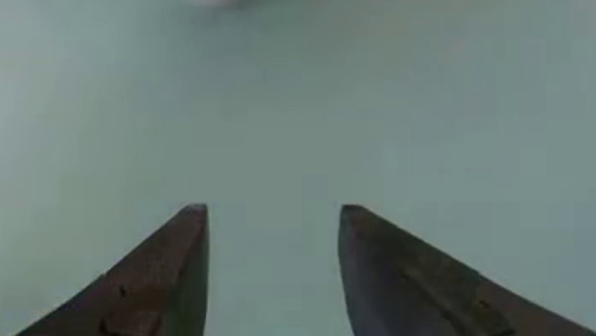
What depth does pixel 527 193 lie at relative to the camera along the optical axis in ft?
0.835

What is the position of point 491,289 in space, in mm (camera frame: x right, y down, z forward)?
(24, 15, 75)

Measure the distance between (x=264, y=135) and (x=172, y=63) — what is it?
0.057m

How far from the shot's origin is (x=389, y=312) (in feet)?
0.274

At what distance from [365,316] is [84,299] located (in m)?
0.046

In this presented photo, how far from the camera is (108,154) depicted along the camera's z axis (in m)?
0.259

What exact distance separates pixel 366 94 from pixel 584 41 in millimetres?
98

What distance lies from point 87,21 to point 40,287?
13.3 cm

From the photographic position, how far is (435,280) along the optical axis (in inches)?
3.02

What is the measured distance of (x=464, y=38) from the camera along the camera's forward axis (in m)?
0.260

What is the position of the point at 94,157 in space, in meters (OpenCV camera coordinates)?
(-0.099, -0.005, 0.258)

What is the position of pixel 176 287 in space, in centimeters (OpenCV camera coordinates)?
(-1.6, 1.5, 7.1)

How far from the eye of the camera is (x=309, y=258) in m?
0.254

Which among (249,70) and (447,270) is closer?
(447,270)

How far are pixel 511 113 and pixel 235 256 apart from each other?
0.139m

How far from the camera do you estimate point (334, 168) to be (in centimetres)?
25.7

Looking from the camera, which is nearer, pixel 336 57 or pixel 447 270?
pixel 447 270

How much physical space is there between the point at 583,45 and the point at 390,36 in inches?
3.28

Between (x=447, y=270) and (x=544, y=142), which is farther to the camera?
(x=544, y=142)

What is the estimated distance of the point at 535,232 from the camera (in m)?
0.253

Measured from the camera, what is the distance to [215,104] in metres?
0.260
